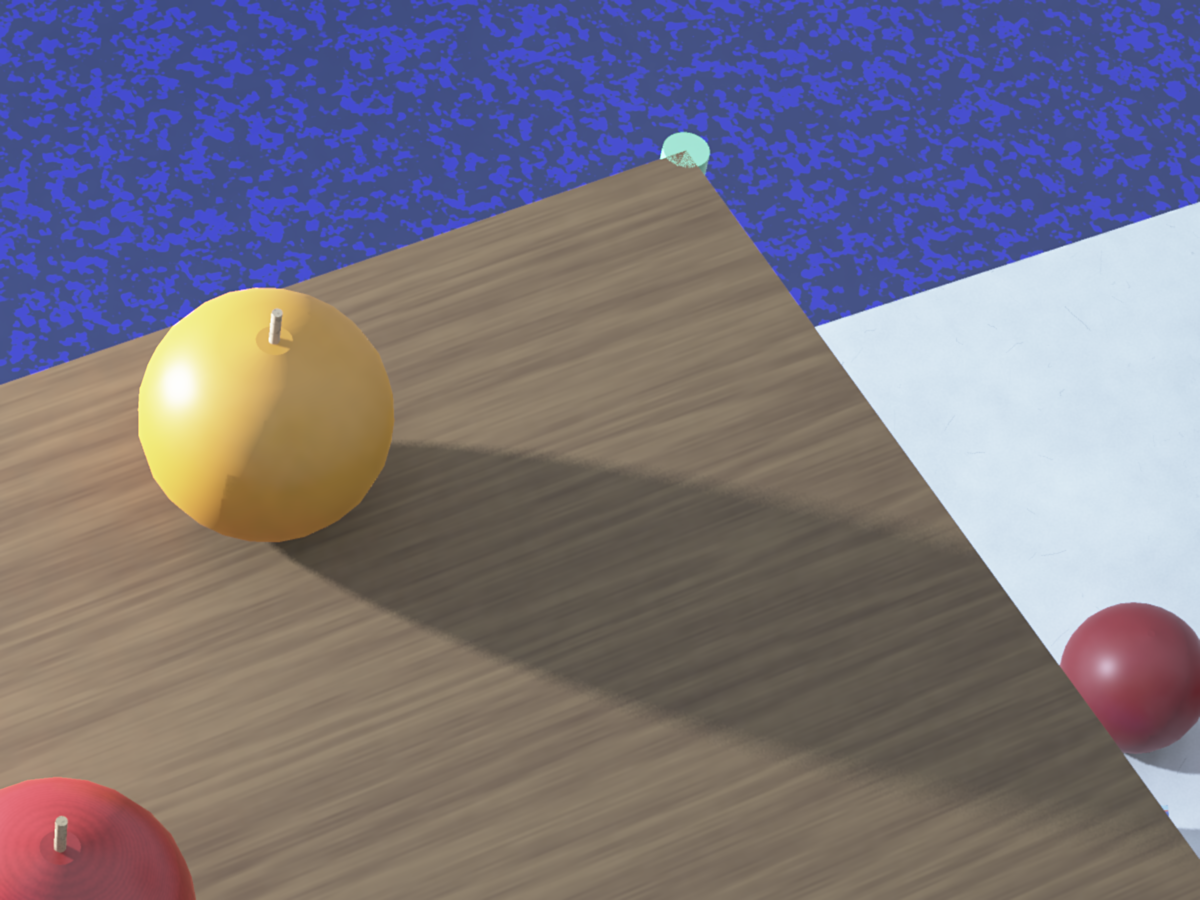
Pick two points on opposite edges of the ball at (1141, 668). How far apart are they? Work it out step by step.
Real size ≈ 5.5 cm
Edge pixels: (1100, 611), (1187, 731)
Apparent size = √((1187 − 1100)² + (731 − 611)²) = 148 px
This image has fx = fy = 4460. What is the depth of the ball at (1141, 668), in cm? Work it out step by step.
Distance = focal length × real size ÷ apparent size = 4460 × 5.5 ÷ 148 = 165.7 cm
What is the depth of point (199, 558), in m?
1.069
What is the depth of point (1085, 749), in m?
1.067
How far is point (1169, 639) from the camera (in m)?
1.655
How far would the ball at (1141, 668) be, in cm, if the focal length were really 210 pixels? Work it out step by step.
Distance = focal length × real size ÷ apparent size = 210 × 5.5 ÷ 148 = 7.8 cm
